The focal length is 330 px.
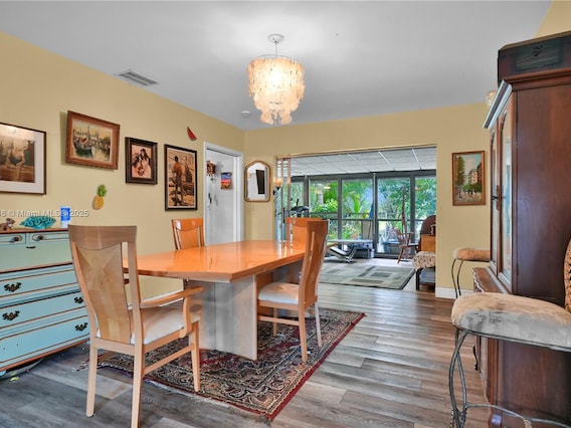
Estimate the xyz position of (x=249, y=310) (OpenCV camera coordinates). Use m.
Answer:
(-0.26, 0.70, 2.40)

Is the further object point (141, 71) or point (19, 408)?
point (141, 71)

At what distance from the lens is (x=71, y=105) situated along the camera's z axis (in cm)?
300

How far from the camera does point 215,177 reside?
18.8ft

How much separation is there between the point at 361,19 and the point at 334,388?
2.49 m

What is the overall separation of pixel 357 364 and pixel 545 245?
1.44m

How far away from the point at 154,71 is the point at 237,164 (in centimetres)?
240

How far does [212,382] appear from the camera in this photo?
208 centimetres

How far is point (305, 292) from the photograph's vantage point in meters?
2.42

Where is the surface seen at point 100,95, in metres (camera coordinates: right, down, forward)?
(-1.82, -1.16, 3.26)

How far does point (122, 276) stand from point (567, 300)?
6.12 ft

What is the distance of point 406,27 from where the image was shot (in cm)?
252

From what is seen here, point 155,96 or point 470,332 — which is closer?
point 470,332

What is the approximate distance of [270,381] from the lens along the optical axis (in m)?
2.10

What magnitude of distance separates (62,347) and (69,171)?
4.97 ft

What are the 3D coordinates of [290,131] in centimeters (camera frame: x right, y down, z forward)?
(7, -132, 530)

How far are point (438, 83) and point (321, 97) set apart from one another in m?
1.28

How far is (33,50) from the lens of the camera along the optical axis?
2705 millimetres

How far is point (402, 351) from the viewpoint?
257 centimetres

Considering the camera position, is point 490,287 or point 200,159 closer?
point 490,287

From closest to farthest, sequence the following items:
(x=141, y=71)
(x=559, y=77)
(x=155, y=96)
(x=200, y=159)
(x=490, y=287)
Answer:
(x=559, y=77) < (x=490, y=287) < (x=141, y=71) < (x=155, y=96) < (x=200, y=159)

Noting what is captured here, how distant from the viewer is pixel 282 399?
1891 mm

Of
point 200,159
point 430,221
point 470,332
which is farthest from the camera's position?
point 430,221
